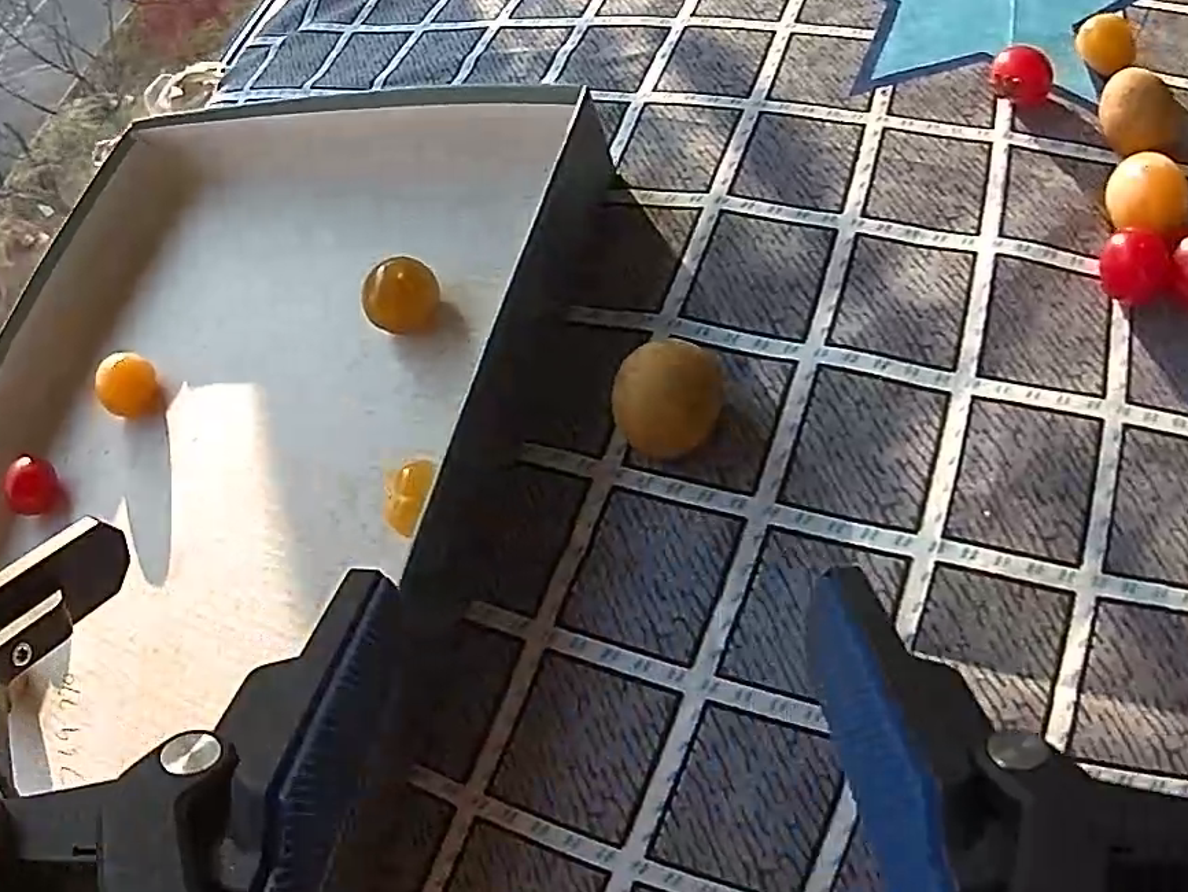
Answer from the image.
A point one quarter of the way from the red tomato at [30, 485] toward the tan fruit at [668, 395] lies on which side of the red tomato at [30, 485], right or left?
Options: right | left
right
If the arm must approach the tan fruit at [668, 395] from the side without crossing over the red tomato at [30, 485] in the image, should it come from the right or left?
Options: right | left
right
